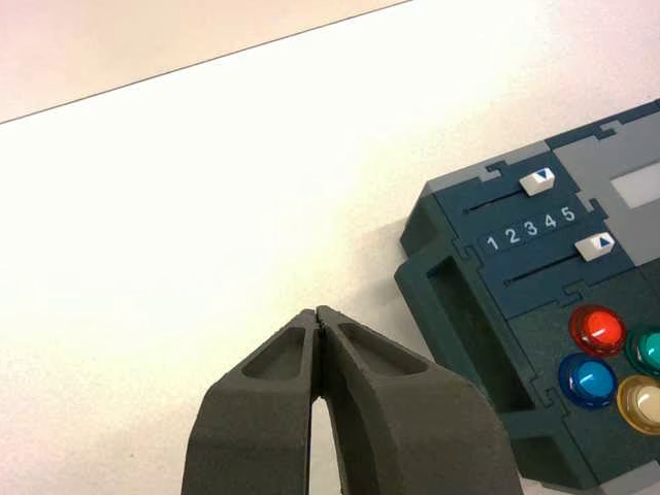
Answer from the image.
The photo places the spot at pixel <71, 165> at a depth of 37 cm.
Between the spot at pixel <124, 77> and the spot at pixel <614, 272>, the distance is 43 cm.
The depth of the spot at pixel <407, 325> is 35 cm.
The z-distance from the camera to the spot at pixel <124, 77> is 40 cm.
From the look of it, the spot at pixel <614, 272> is 31 cm from the camera.
The photo places the spot at pixel <152, 156> at a depth of 38 cm.
